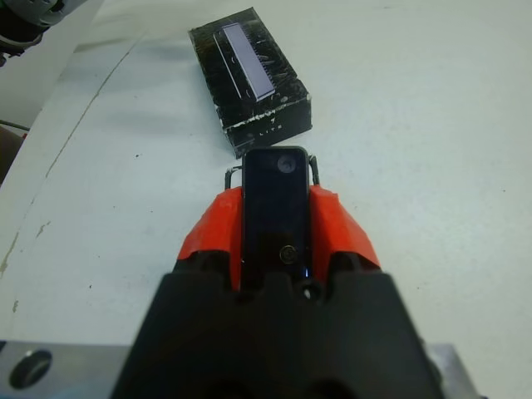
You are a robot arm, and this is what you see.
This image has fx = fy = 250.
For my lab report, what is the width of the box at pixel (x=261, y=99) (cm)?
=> 5 cm
